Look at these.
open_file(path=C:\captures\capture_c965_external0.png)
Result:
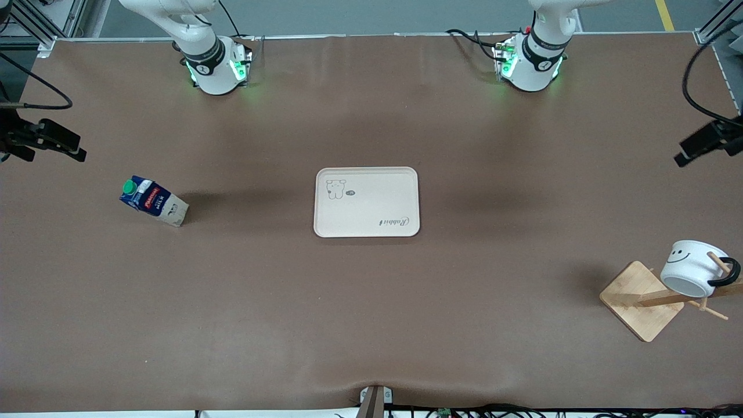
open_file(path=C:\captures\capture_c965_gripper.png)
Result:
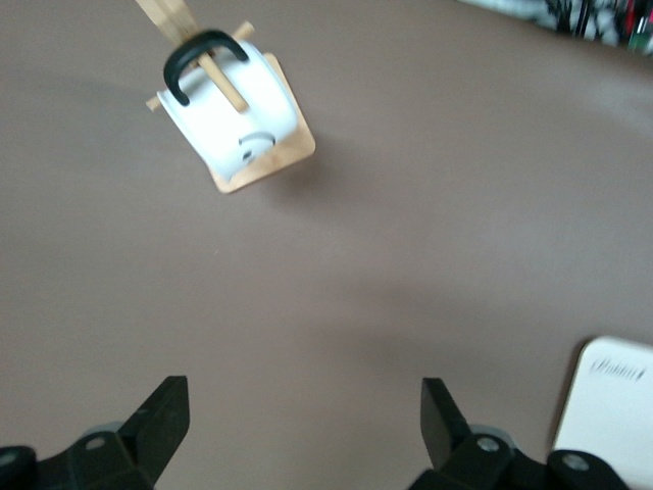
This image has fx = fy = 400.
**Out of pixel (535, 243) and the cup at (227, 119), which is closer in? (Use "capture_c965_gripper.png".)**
the cup at (227, 119)

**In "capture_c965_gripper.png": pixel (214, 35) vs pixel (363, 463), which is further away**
pixel (363, 463)

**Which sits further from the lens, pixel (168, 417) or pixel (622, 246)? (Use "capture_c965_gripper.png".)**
pixel (622, 246)

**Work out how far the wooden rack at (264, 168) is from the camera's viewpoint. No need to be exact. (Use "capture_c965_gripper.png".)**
approx. 59cm

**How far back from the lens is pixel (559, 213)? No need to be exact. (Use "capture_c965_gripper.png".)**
approx. 62cm

